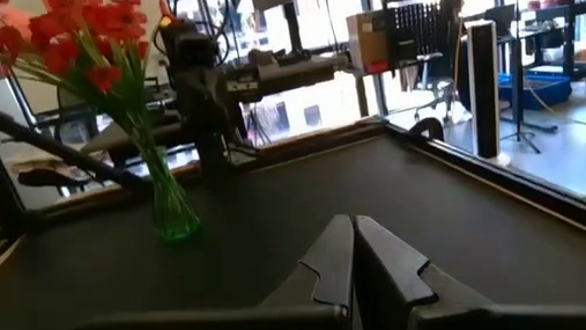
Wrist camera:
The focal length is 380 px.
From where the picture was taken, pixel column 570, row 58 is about 10.6 feet away.
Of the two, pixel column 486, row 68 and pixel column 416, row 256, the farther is pixel column 486, row 68.
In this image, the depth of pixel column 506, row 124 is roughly 10.1 feet.
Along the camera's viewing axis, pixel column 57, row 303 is 1.5 feet out.
